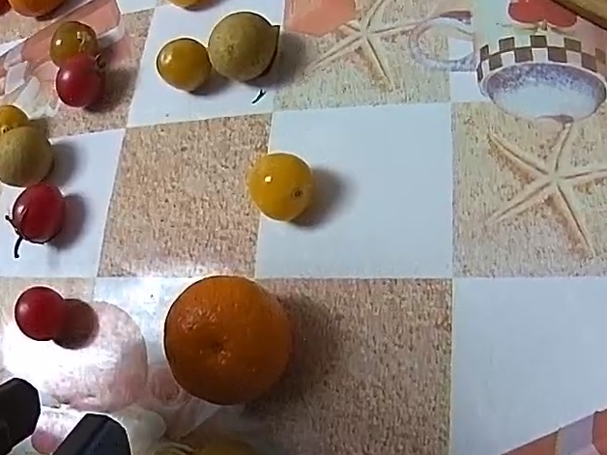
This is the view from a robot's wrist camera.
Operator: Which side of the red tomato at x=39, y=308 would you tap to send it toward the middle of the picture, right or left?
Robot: Left.
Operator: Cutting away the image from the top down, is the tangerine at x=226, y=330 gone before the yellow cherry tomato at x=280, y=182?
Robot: No.
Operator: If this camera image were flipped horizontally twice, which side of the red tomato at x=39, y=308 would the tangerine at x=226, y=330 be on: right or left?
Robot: Right.
